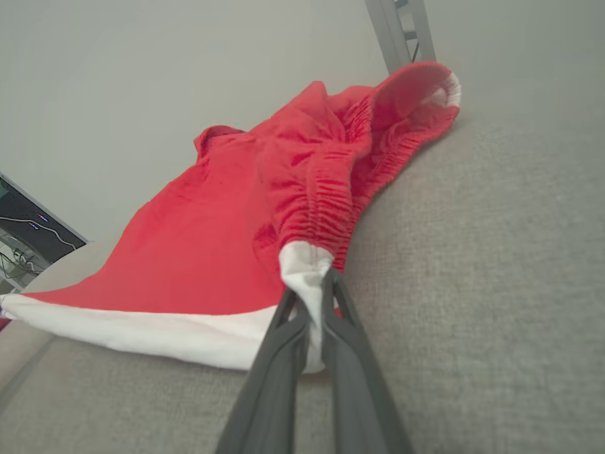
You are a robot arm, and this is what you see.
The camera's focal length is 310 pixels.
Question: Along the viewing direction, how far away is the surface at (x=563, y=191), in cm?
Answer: Roughly 12.2 cm.

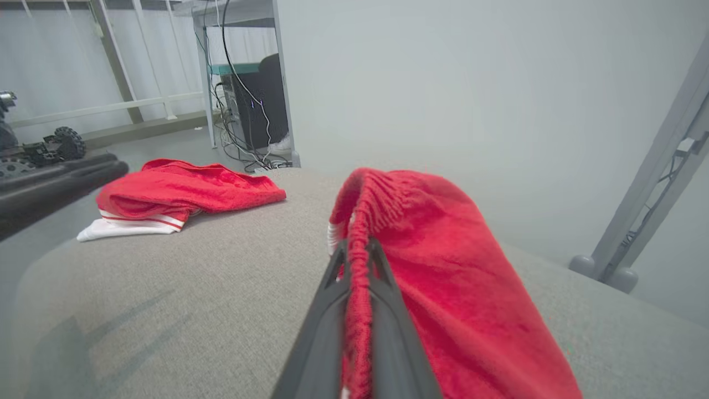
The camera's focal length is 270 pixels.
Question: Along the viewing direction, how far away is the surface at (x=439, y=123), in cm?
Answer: Roughly 64.7 cm.

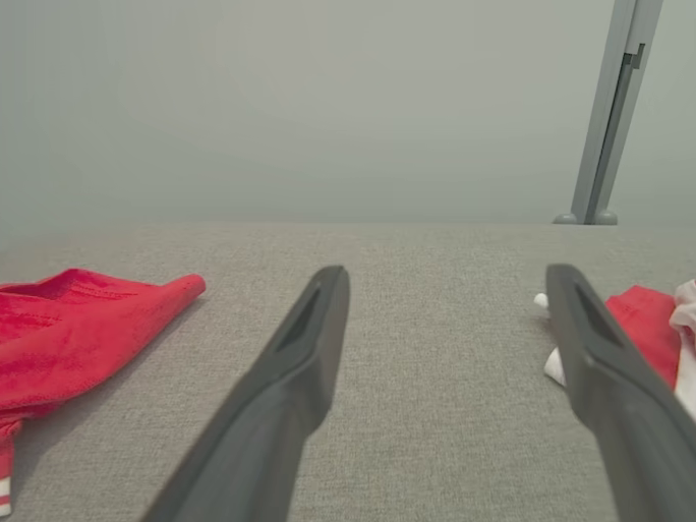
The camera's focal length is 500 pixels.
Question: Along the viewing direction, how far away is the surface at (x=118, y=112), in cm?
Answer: Roughly 73.4 cm.

